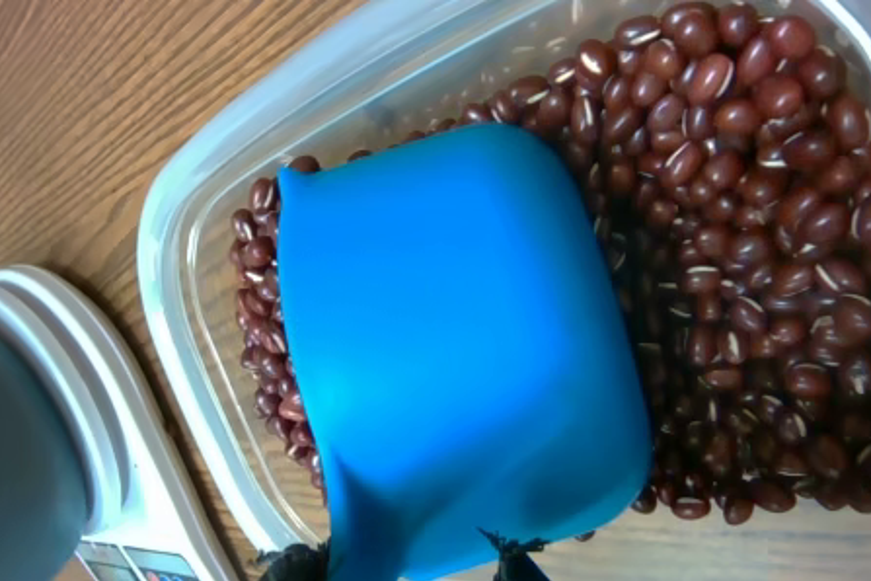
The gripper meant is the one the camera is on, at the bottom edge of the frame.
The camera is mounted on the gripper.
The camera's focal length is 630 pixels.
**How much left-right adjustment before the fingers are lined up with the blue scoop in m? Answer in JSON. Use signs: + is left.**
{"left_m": -0.006}

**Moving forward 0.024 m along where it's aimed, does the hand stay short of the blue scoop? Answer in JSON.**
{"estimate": false}

